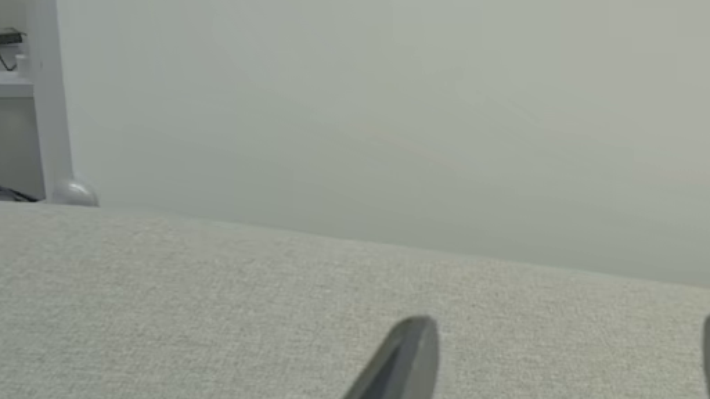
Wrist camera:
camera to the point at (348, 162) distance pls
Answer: 732 mm
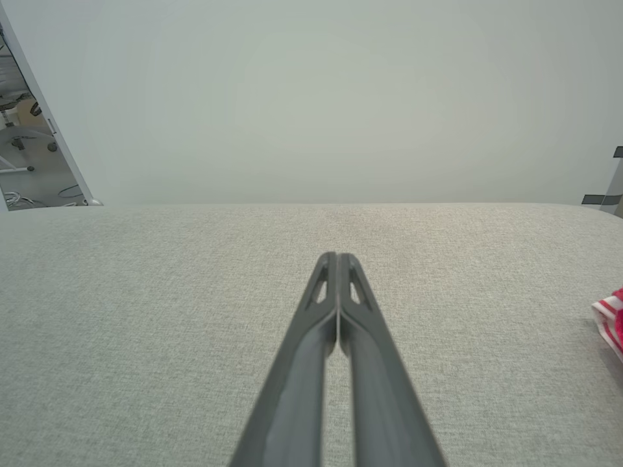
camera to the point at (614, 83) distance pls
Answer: 462 mm
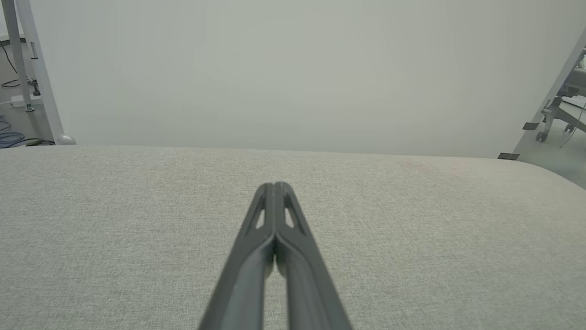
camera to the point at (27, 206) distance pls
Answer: 272 mm
